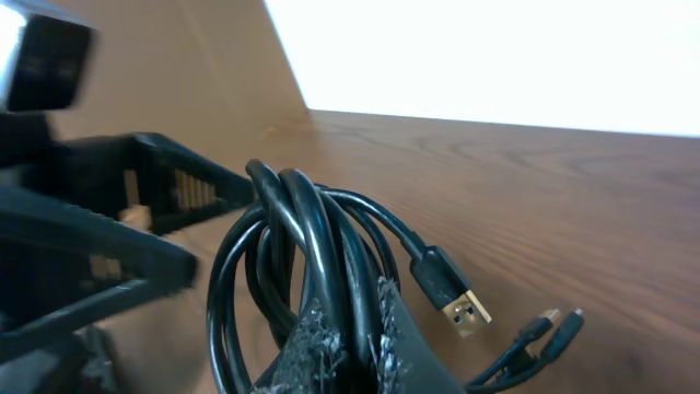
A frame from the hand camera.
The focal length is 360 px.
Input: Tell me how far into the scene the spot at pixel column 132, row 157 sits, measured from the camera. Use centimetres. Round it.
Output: roughly 21 centimetres
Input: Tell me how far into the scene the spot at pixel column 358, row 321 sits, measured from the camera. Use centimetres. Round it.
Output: roughly 8 centimetres
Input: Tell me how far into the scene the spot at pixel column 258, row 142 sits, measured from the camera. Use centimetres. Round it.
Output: roughly 106 centimetres
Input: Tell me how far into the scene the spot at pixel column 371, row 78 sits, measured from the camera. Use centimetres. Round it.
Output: roughly 87 centimetres
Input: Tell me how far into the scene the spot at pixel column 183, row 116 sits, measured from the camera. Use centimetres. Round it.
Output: roughly 93 centimetres
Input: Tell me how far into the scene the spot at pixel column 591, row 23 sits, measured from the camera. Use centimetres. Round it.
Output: roughly 50 centimetres
